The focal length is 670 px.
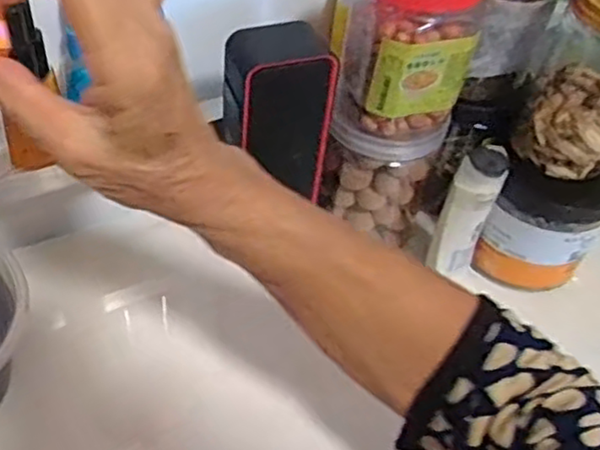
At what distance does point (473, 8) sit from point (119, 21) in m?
0.264

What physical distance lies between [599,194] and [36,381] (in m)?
0.397

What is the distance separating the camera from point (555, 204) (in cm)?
49.7

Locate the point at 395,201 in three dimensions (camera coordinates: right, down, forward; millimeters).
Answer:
(63, -18, 505)

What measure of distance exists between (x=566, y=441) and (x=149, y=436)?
0.774ft

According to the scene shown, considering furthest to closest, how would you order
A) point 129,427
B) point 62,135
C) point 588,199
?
point 588,199 > point 129,427 > point 62,135

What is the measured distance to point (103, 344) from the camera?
17.93 inches

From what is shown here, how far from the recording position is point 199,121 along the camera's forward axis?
259mm

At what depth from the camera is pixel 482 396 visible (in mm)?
321

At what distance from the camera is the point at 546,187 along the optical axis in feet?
1.612

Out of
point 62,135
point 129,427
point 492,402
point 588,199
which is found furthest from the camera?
point 588,199

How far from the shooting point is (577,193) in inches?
19.48

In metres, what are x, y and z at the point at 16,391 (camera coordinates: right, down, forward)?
(-0.190, 0.112, 0.426)

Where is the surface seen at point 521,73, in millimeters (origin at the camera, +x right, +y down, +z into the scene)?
(144, -104, 491)

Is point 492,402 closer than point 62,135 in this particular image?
No

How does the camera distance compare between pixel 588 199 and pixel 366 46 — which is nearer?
pixel 366 46

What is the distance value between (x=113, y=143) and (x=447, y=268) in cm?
33.3

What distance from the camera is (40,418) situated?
41.9 cm

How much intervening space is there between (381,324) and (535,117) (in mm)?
232

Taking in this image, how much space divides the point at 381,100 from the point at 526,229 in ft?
0.477

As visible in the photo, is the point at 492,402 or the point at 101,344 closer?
the point at 492,402

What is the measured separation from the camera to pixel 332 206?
0.519 meters

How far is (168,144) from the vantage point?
249 mm
